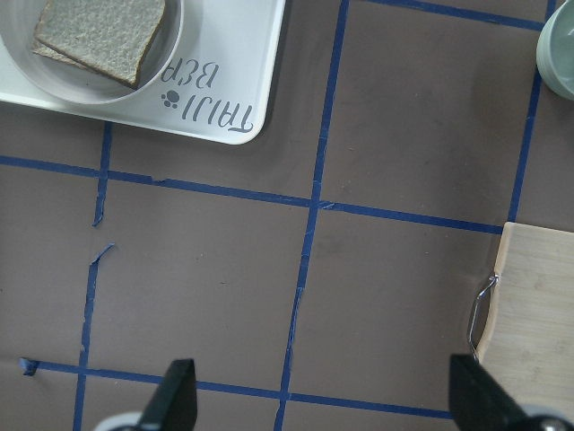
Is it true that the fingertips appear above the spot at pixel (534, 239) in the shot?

Nope.

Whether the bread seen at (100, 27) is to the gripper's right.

nope

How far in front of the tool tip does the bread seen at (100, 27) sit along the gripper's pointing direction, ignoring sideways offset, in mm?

Roughly 289 mm ahead of the tips.

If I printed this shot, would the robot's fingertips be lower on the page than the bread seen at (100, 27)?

Yep.

